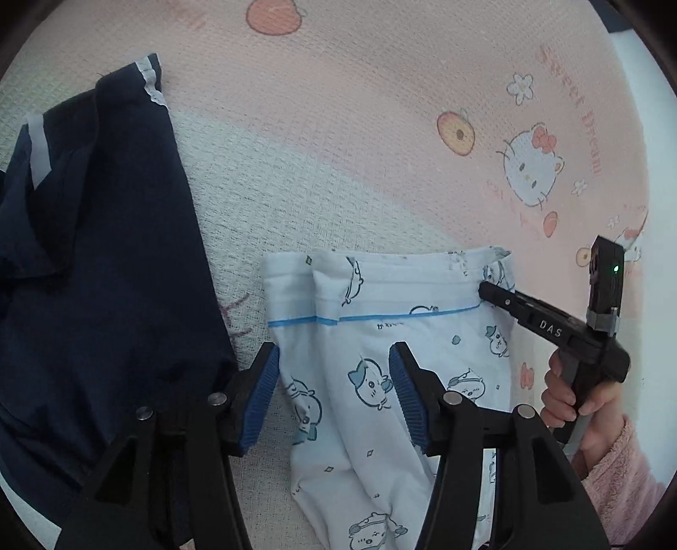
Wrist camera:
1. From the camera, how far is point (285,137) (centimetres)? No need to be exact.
approximately 17 cm
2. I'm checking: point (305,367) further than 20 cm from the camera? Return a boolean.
false
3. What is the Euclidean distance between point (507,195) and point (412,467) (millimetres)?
approximately 396 mm
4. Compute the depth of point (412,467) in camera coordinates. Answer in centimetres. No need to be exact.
approximately 12 cm
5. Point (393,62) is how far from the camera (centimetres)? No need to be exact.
approximately 21 cm
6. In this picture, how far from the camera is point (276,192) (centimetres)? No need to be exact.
approximately 16 cm
